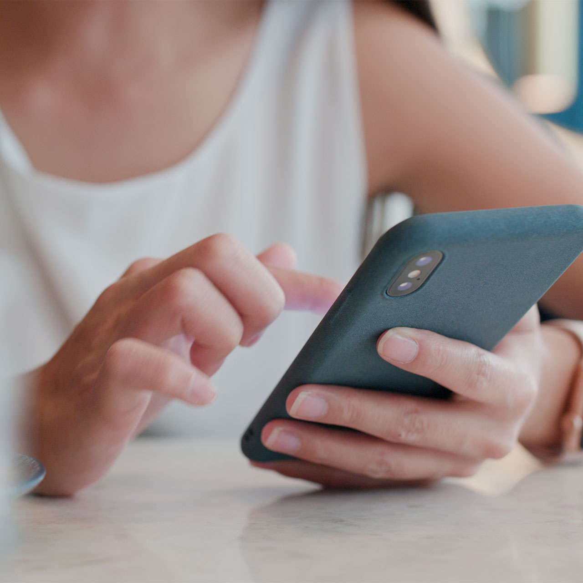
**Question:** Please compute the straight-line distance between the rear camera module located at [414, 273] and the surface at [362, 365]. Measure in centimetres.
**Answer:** ~5.1 cm.

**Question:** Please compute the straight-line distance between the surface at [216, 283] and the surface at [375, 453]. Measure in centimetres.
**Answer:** ~9.0 cm.

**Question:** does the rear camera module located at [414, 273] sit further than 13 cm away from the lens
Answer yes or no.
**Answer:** Yes.

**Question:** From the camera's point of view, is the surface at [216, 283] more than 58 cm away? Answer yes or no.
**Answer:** No.

